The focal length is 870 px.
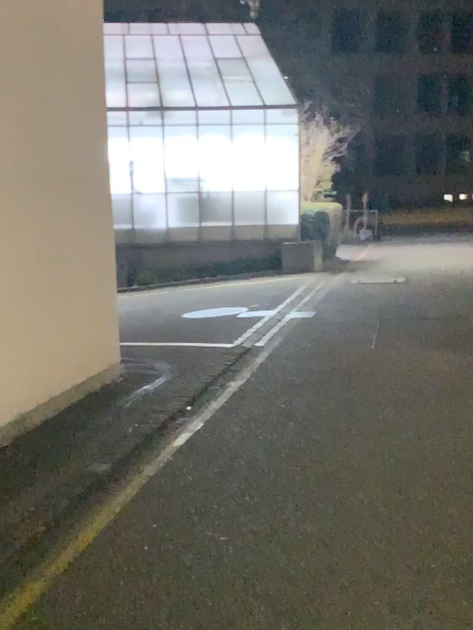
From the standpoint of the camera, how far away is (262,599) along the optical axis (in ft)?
10.7

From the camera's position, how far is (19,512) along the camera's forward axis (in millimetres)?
4203

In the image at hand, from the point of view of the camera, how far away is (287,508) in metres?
4.19

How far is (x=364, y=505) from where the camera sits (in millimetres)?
4206

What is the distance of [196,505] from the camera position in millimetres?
4290

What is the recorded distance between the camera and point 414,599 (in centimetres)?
318

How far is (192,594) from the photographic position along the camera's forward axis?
3.31 meters
